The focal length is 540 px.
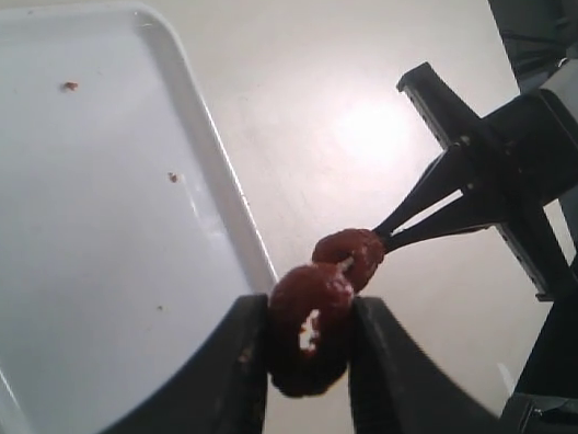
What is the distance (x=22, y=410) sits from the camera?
0.880 feet

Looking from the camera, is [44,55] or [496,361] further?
[496,361]

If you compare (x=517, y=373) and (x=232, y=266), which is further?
(x=517, y=373)

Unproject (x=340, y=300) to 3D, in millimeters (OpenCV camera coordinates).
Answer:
(11, 18, 114)

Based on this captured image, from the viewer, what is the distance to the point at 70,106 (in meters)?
0.310

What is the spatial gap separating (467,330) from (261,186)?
1.062 feet

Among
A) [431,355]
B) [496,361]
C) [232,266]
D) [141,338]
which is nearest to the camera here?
[141,338]

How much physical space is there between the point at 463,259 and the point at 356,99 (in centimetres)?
23.4

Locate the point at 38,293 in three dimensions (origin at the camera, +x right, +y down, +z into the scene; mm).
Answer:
(-126, 38, 282)

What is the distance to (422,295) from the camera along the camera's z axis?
54.1 centimetres

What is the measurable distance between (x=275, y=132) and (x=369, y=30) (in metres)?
0.210

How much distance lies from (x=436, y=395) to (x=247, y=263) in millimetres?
306

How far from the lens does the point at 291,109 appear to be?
0.449 metres

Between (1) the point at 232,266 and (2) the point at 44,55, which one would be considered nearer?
(2) the point at 44,55

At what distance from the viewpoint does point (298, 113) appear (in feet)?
1.492

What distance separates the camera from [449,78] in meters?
0.684

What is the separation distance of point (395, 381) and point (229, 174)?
1.005 ft

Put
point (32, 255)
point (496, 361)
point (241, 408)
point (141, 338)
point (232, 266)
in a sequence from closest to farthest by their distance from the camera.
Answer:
point (241, 408)
point (32, 255)
point (141, 338)
point (232, 266)
point (496, 361)

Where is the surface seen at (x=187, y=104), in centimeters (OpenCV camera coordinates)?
(-6.9, -7.6, 36.6)

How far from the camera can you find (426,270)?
557 millimetres

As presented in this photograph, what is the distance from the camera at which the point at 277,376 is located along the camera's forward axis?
0.372 feet

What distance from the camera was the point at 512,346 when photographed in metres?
0.668

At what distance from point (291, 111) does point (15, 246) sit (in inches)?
9.56
